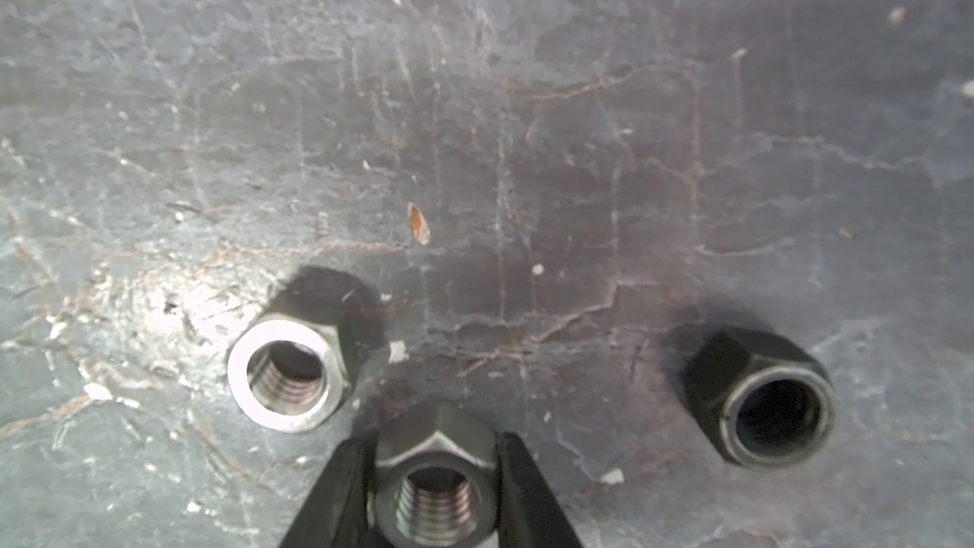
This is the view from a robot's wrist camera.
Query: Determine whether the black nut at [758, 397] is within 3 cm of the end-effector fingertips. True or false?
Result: false
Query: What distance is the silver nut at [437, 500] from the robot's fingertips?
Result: 0.006 m
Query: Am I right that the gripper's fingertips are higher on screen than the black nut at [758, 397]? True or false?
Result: false
